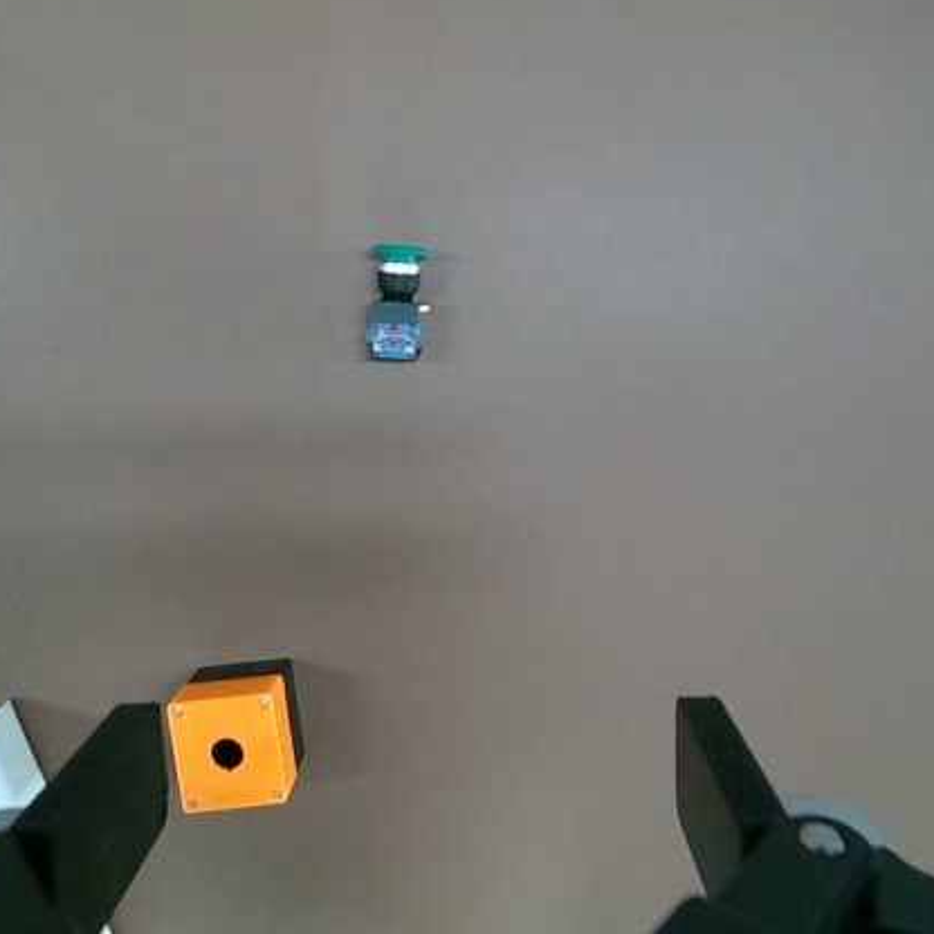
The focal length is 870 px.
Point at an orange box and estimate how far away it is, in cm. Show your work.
Pixel: (236, 737)
Endpoints: (227, 665), (243, 808)
Size in pixels = sqrt((243 - 227)^2 + (808 - 665)^2) = 144 px
Actual size: about 9.8 cm
Depth = focal length * actual size / size in pixels = 870 * 9.8 / 144 = 59.2 cm
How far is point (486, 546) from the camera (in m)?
0.628
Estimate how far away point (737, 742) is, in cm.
13.1
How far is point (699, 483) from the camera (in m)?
0.623
